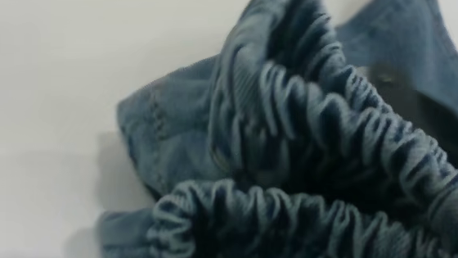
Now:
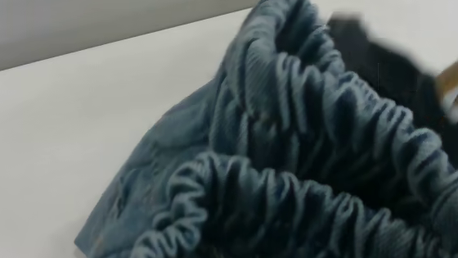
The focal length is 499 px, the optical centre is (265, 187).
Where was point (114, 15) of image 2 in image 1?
out of view
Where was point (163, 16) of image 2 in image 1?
out of view
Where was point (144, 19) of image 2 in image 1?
out of view
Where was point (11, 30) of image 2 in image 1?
out of view
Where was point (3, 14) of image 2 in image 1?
out of view
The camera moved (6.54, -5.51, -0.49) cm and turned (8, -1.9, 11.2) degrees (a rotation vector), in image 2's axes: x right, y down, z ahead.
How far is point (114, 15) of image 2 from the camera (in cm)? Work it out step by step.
In image 1: out of view, so can't triangulate
Depth: about 51.8 cm
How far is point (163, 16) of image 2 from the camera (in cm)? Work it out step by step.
In image 1: out of view, so can't triangulate
Depth: about 54.0 cm
